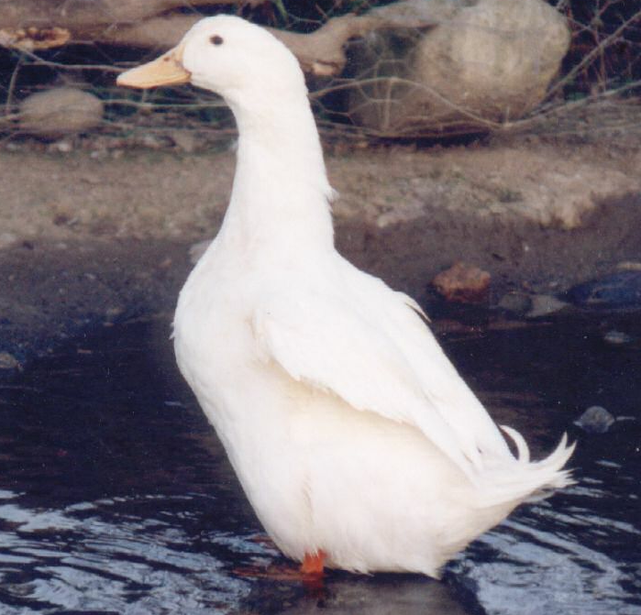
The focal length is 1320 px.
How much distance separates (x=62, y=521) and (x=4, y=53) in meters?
3.27

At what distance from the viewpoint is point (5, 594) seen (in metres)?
3.20

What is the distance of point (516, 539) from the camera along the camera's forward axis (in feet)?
11.7

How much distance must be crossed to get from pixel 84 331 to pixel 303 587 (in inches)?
78.3

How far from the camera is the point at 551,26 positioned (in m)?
6.24

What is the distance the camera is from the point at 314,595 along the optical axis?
3.34 m

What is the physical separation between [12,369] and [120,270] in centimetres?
88

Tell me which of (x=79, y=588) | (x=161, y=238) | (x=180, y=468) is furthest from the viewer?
(x=161, y=238)

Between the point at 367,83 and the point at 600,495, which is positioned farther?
the point at 367,83

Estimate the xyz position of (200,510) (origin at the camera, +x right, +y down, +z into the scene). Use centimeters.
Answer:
(-34, 57, 370)

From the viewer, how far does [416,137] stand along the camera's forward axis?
6.39 metres

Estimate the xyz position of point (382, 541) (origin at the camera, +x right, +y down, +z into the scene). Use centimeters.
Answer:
(15, 57, 322)

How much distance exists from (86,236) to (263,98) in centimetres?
240

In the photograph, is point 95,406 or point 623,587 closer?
point 623,587

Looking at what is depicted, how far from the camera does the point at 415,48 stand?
6.15 meters

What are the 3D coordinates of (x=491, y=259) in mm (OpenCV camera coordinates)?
(761, -212, 5834)

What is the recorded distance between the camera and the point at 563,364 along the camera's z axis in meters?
4.84

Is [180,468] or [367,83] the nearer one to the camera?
[180,468]

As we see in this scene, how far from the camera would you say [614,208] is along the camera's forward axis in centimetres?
620

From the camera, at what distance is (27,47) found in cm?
565

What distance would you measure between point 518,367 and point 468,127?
73.5 inches

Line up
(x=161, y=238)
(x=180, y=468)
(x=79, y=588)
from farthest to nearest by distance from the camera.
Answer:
(x=161, y=238), (x=180, y=468), (x=79, y=588)

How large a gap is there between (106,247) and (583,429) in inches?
90.5
